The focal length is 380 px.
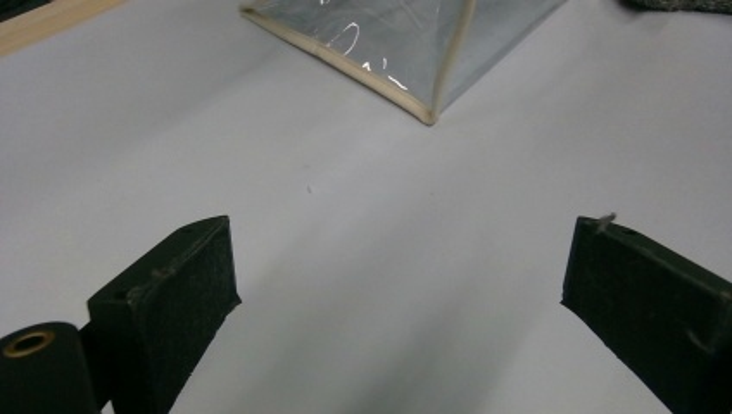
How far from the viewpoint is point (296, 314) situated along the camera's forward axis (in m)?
0.19

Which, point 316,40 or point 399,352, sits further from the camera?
point 316,40

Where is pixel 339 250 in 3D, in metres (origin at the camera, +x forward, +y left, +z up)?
(0.212, 0.015, -0.025)

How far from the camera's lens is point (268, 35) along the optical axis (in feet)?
1.03

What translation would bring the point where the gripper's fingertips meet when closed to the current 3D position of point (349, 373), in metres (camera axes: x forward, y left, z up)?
(0.065, 0.017, -0.072)

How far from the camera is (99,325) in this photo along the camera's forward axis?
0.06 meters

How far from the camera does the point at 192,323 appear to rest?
74mm

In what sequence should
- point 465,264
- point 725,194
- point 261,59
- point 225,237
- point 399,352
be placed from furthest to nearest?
point 261,59 → point 725,194 → point 465,264 → point 399,352 → point 225,237

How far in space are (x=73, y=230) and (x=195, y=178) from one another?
7.3cm

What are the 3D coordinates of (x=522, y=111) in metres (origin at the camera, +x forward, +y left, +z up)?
(0.274, -0.114, 0.070)

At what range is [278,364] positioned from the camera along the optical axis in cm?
18.0

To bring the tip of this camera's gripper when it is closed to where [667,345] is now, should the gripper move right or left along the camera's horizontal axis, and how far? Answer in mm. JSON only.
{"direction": "right", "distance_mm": 46}

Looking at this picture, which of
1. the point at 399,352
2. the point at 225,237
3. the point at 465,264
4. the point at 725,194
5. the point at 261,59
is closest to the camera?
the point at 225,237

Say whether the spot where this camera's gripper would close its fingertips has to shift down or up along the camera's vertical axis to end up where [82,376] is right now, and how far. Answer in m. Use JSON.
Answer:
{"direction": "down", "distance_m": 0.018}

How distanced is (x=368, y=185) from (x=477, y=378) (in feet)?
0.40

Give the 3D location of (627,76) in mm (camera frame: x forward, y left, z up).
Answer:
(296, -209, 104)

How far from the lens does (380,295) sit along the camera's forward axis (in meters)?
0.20

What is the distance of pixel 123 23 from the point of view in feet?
1.05

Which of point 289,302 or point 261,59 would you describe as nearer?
point 289,302

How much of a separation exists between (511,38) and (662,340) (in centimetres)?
30.9

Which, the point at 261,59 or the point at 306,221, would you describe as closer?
the point at 306,221

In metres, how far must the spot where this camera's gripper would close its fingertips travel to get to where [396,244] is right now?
0.10

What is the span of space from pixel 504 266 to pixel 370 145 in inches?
4.50

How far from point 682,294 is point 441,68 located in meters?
0.26

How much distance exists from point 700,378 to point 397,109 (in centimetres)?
23.4

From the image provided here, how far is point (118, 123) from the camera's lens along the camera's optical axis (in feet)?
0.85

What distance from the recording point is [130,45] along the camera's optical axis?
0.30 meters
